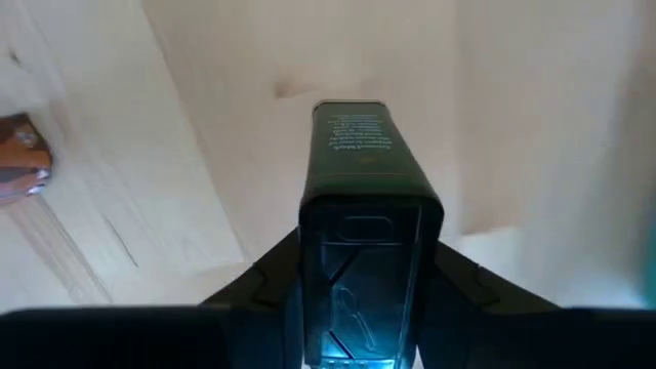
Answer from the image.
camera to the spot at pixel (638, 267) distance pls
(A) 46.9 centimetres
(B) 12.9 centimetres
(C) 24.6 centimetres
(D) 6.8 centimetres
C
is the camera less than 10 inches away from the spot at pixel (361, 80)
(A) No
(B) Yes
B
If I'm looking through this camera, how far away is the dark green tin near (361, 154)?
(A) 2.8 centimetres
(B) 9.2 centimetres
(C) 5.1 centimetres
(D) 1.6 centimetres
B
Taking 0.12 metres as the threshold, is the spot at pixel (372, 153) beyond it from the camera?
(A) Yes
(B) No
B
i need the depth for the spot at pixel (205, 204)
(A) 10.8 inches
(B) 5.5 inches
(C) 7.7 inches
C
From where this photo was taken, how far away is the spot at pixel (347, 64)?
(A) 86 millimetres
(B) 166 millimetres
B
